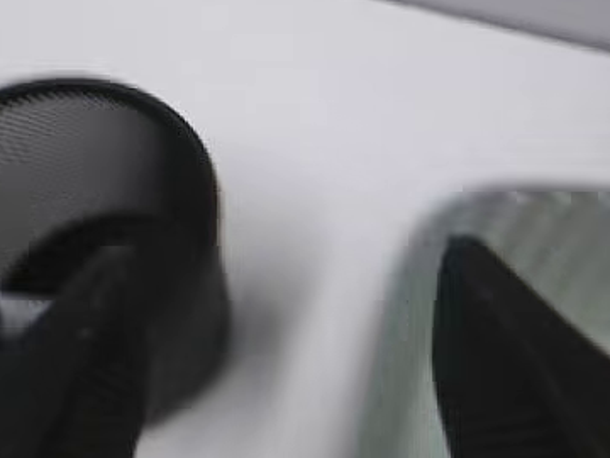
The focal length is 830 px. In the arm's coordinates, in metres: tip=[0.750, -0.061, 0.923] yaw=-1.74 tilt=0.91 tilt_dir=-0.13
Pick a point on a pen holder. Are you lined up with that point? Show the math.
Pen holder: pixel (38, 217)
Going straight down, the gripper lands at: (312, 449)
Gap right in the image ≈ -0.083 m
Gap up in the image ≈ 0.065 m
Image right, in the arm's axes = (cos(yaw), sin(yaw)) = (cos(-1.74), sin(-1.74)) = (-0.168, -0.986)
Image up, in the arm's axes = (-sin(yaw), cos(yaw)) = (0.986, -0.168)
Move = gap right * image right + gap up * image up = -0.083 * (-0.168, -0.986) + 0.065 * (0.986, -0.168) = (0.078, 0.071) m
Goal = tip + move = (0.750, -0.061) + (0.078, 0.071) = (0.828, 0.010) m
Length of the move = sqrt(0.078^2 + 0.071^2) = 0.105 m
Lined up (within 0.02 m)? 0.105 >= 0.02, so no
